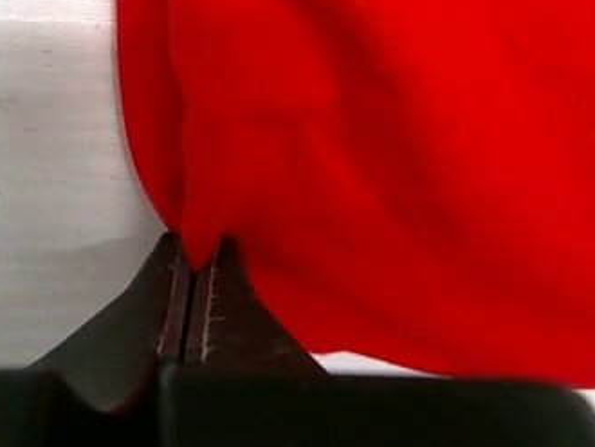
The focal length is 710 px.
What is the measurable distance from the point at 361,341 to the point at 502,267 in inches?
1.46

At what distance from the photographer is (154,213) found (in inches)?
5.74

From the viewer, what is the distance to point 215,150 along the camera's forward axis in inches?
5.56

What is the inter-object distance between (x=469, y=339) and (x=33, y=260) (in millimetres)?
107

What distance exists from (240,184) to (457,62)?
5.2 cm

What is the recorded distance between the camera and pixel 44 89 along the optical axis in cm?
12.8

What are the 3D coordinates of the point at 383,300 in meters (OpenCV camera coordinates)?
(0.019, 0.017, 0.168)

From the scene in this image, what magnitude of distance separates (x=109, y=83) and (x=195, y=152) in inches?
0.86

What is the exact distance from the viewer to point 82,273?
145mm

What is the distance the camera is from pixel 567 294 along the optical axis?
180 mm

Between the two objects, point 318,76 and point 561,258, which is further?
point 561,258

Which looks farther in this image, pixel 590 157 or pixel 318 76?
pixel 590 157

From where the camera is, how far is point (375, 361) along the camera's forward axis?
0.598ft

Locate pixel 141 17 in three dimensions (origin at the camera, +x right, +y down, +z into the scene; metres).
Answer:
(-0.029, -0.039, 0.128)

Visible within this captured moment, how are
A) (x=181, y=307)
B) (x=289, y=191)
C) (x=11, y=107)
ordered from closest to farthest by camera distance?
(x=181, y=307) < (x=11, y=107) < (x=289, y=191)

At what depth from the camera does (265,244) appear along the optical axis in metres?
0.153

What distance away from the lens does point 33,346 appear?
148 millimetres

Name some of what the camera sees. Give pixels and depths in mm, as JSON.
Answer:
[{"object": "shirt", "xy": [475, 38], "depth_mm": 150}]
